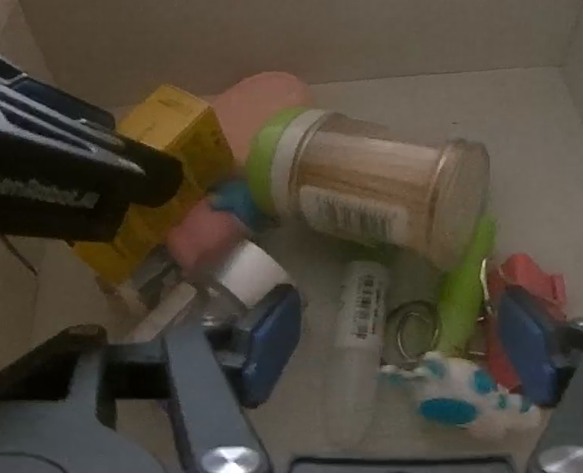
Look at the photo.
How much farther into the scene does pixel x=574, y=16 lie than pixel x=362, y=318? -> Looks like 1.3 inches.
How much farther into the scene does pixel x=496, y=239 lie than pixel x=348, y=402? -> Looks like 1.4 inches.
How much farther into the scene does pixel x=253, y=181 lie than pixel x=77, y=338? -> Looks like 4.6 inches.
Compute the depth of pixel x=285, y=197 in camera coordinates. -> 7.9 inches from the camera.
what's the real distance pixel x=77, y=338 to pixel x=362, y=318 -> 5.1 inches or so.
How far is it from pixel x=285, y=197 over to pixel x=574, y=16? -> Straight line: 6.7 inches.
